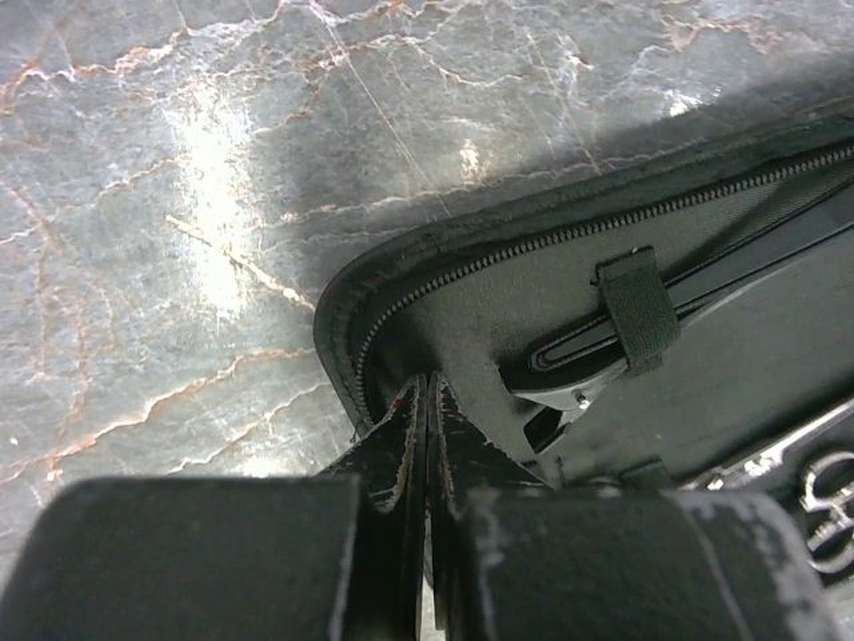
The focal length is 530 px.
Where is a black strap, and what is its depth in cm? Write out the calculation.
Position in the image: (633, 290)
Edges: (613, 320), (669, 300)
Apparent size = √((669 − 613)² + (320 − 300)²) = 59 px
True size ≈ 1.7 cm
Depth = focal length × true size ÷ apparent size = 530 × 1.7 ÷ 59 = 15.3 cm
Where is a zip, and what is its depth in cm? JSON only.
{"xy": [819, 160], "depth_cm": 13.5}
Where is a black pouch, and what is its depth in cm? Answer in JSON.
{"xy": [458, 297], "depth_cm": 14.0}
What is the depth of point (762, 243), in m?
0.154
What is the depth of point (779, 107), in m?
0.139
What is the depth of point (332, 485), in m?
0.034
